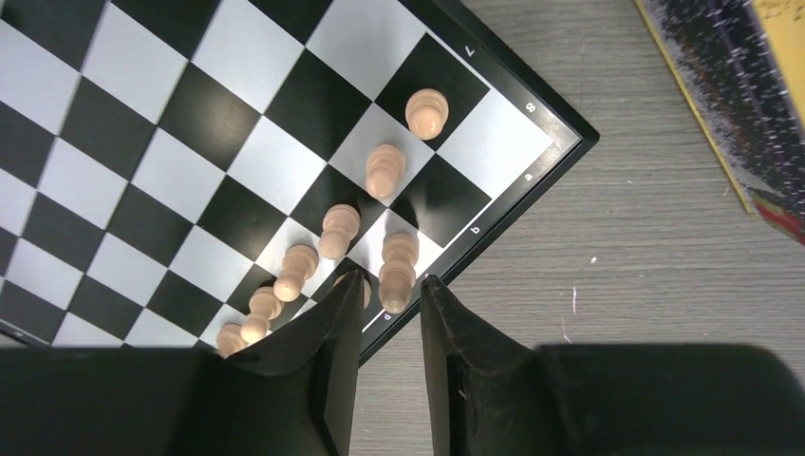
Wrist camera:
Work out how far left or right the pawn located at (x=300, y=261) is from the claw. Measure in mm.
40 millimeters left
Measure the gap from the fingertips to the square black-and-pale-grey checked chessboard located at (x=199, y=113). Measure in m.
0.102 meters
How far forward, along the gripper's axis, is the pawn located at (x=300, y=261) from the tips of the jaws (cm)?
2.4 centimeters
